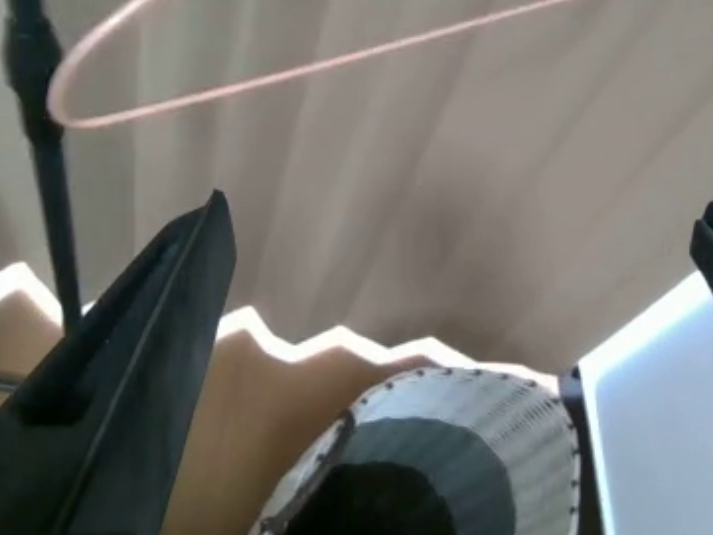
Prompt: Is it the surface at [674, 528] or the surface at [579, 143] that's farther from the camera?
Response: surface at [674, 528]

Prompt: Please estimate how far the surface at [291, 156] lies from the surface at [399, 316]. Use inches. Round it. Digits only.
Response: 17

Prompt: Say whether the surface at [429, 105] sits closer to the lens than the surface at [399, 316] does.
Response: Yes

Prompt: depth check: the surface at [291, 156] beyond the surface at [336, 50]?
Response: Yes

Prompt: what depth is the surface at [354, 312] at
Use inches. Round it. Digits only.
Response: 45

